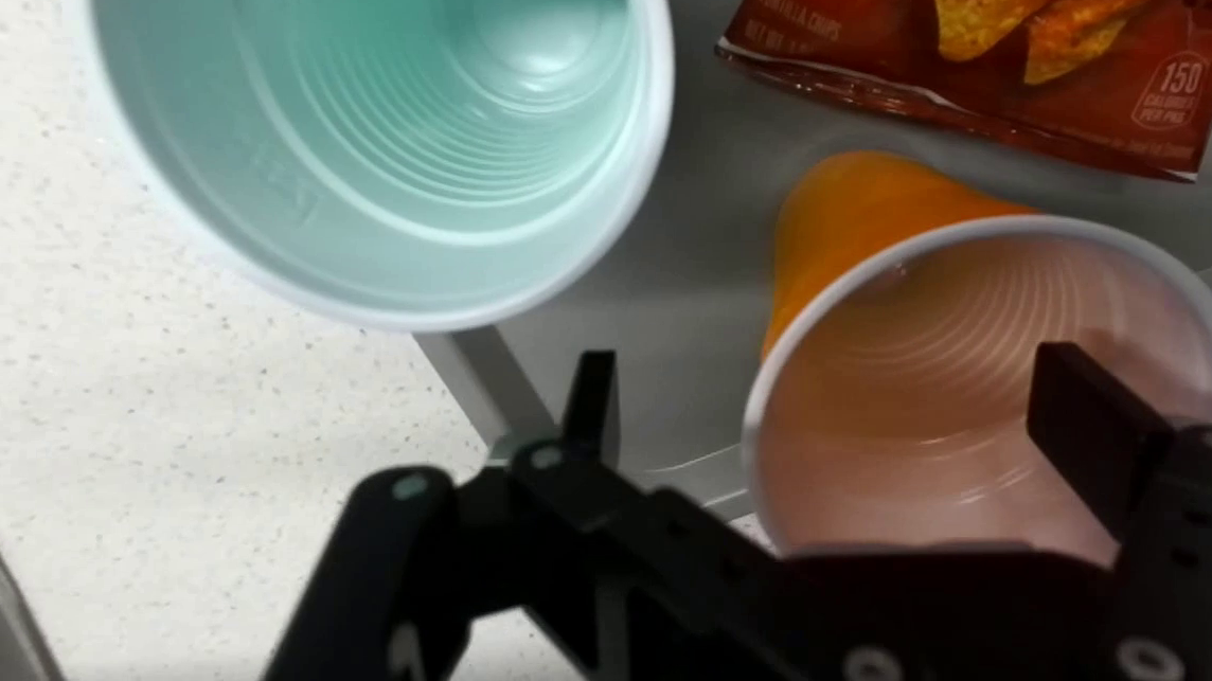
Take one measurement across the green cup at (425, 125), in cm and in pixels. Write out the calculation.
Real size ≈ 8.9 cm
Edge pixels: (116, 125), (667, 125)
Apparent size = 667 - 116 = 551 px
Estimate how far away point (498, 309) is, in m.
0.136
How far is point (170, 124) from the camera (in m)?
0.132
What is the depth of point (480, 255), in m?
0.156
